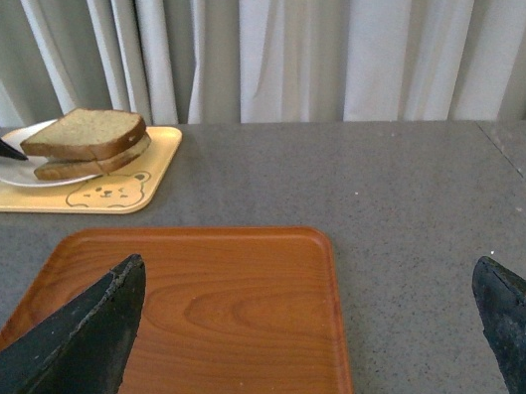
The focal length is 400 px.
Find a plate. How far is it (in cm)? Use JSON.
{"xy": [10, 171], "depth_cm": 54.8}
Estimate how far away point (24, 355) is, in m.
0.07
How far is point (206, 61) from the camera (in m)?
0.66
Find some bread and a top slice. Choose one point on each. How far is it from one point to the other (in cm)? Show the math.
Bread: at (59, 169), depth ≈ 52.7 cm
Top slice: at (89, 134), depth ≈ 53.8 cm
Gap in the image plane ≈ 6.0 cm
Depth gap = 53.8 - 52.7 = 1.1 cm
Distance = sqrt(gap in the image plane^2 + depth gap^2) = sqrt(6.0^2 + 1.1^2) = 6.1 cm
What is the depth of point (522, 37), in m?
0.61
